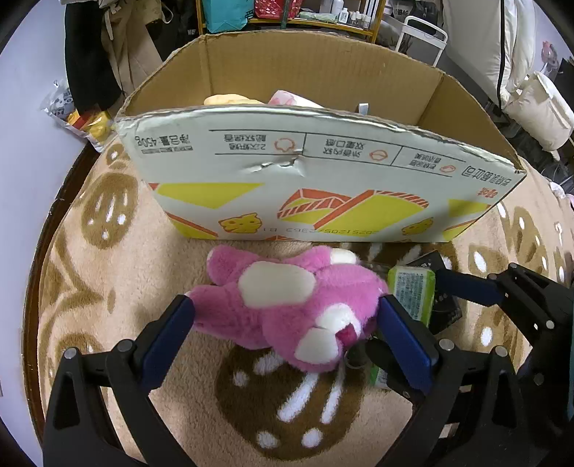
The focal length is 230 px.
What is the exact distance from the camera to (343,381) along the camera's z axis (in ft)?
0.440

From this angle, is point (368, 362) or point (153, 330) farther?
point (368, 362)

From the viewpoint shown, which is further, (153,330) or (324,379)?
(324,379)

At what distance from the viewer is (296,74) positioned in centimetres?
17.1

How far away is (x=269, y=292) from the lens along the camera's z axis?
11.5 cm

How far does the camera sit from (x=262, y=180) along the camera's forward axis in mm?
102

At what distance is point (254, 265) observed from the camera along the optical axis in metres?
0.128

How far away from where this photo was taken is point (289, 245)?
167 mm

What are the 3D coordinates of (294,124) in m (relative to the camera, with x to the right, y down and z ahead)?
(0.003, -0.038, 0.072)

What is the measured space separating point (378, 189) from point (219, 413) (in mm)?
176

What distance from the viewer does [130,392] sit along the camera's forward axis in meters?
0.042

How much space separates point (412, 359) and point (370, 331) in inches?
1.47

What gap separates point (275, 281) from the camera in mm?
118

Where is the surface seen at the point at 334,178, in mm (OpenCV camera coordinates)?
(22, -25, 100)

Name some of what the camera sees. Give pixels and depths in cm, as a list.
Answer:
- cardboard box [324,184]: 10.5 cm
- blanket [106,250]: 16.6 cm
- pink plush toy [289,309]: 10.6 cm

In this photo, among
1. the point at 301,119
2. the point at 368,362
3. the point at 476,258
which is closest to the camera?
the point at 301,119

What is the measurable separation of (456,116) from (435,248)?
13.2 cm

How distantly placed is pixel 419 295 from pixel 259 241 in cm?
11.5
